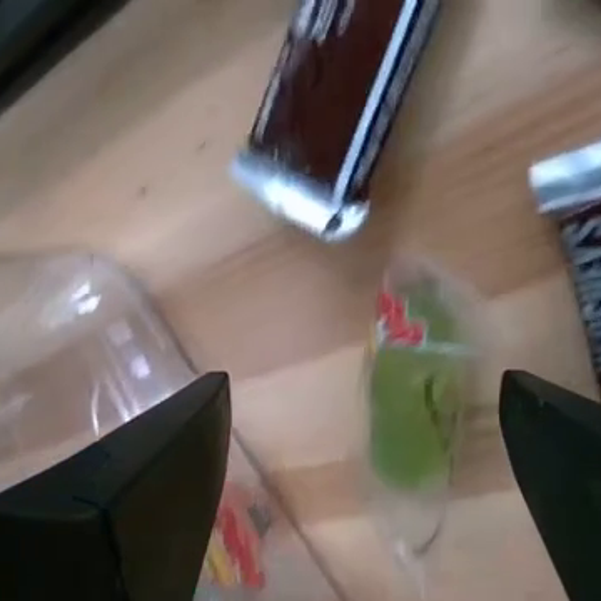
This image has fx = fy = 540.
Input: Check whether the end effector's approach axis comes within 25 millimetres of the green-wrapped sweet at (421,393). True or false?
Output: True.
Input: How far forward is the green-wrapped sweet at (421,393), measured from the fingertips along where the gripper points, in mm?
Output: About 14 millimetres.
